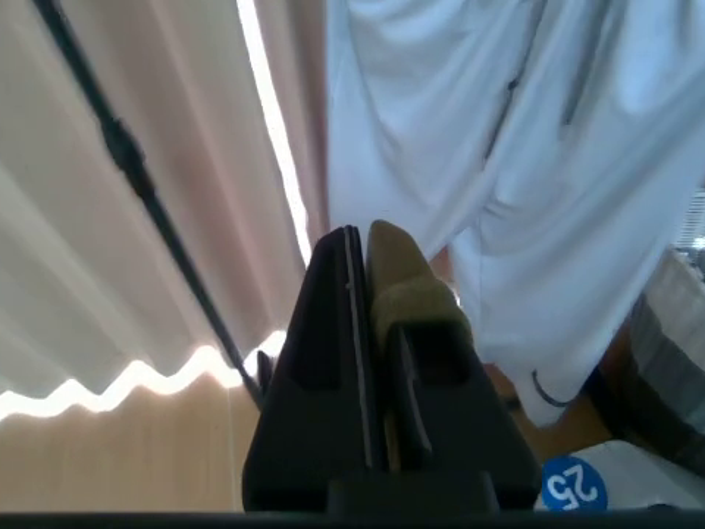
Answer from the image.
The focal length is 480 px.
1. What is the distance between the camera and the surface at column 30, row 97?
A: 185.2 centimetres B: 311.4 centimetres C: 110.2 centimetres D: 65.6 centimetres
D: 65.6 centimetres
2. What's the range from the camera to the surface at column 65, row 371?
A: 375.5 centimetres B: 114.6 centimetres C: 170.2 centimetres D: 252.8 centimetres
B: 114.6 centimetres
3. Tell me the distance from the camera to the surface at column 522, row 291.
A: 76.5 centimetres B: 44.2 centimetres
A: 76.5 centimetres
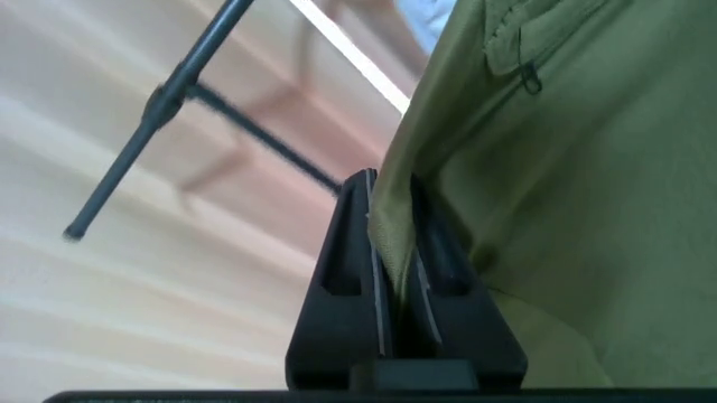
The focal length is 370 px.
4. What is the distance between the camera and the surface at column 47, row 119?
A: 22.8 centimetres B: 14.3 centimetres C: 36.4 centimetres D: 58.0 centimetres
D: 58.0 centimetres
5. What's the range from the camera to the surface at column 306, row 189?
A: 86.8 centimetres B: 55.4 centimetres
A: 86.8 centimetres
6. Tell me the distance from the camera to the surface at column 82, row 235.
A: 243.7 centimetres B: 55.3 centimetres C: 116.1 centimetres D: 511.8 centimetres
B: 55.3 centimetres
